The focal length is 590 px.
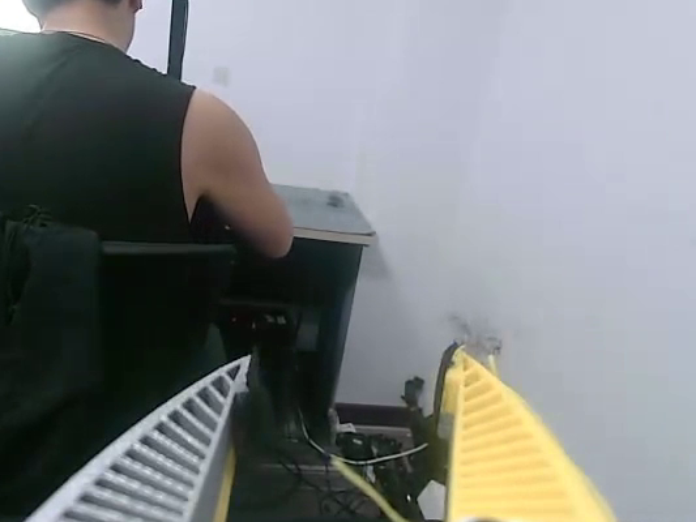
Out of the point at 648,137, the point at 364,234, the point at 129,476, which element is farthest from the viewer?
the point at 364,234

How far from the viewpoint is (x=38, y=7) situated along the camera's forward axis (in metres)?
0.780

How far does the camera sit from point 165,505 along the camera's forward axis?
83 millimetres

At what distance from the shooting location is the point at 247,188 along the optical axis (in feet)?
2.682

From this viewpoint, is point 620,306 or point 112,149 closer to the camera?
point 112,149

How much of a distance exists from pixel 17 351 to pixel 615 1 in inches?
46.14

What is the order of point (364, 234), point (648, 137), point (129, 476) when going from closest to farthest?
point (129, 476) → point (648, 137) → point (364, 234)

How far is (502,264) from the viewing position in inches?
58.75

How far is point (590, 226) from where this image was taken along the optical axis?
1168mm

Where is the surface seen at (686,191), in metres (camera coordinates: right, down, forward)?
(0.519, -0.108, 0.944)

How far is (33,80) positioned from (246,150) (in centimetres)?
26.6

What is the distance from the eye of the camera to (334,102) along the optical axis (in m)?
1.783

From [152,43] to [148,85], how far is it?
3.765 feet

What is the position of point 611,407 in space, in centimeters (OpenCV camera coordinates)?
(46.0, 25.7, 106.7)

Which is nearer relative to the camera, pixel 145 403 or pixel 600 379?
pixel 145 403

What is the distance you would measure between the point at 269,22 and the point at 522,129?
794mm

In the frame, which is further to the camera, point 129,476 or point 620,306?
point 620,306

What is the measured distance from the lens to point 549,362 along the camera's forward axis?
49.61 inches

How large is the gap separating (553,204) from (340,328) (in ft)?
2.469

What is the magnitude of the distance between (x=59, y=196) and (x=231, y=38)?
1211 millimetres

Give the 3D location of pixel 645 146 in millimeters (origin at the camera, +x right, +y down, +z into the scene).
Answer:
(507, -195, 1043)

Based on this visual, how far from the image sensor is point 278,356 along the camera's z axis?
70.80 inches

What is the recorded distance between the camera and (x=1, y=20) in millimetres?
1759
